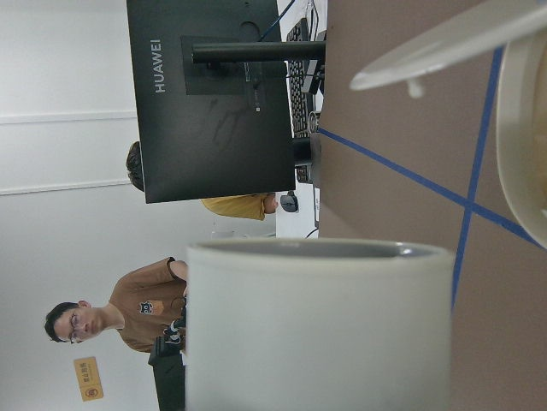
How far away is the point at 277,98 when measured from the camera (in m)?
0.86

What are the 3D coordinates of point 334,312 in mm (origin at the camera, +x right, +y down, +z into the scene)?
(18, 32, 117)

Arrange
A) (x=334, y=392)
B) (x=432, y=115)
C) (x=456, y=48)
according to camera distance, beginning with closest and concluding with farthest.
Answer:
(x=334, y=392) < (x=456, y=48) < (x=432, y=115)

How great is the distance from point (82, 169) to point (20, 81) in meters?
0.59

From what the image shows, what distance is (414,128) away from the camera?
49.2 cm

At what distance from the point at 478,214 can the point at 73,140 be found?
2.51 m

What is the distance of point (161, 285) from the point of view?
83.26 inches

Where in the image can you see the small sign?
[88,378]

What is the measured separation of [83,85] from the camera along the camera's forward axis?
2.36 m

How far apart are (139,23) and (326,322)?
81.0 centimetres

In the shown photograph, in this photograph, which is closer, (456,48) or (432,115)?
(456,48)

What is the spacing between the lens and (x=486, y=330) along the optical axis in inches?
16.10

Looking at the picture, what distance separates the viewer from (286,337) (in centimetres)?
11.7

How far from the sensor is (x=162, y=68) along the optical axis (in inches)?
30.81

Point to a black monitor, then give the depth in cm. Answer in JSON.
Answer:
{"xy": [214, 112], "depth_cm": 81.3}

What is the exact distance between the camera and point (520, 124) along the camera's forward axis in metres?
0.20

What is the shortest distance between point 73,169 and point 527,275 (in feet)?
8.52

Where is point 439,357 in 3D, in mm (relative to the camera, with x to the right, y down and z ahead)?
(59, 55, 142)

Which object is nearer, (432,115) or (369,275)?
(369,275)
